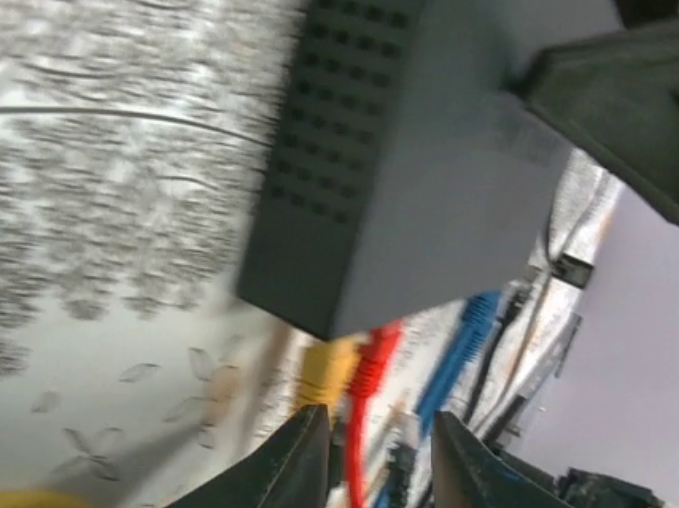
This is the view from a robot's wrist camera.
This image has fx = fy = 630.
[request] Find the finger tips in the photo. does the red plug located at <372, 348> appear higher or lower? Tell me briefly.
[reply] In the photo, the red plug located at <372, 348> appears higher than the finger tips.
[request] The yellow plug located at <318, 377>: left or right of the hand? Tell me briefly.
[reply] Left, that's it.
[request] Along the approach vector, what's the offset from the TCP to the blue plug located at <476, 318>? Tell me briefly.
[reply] Around 11.5 cm forward.
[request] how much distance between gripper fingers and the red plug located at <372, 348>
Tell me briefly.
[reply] Looks like 3.2 cm.
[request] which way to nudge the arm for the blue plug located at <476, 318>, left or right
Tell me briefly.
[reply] right
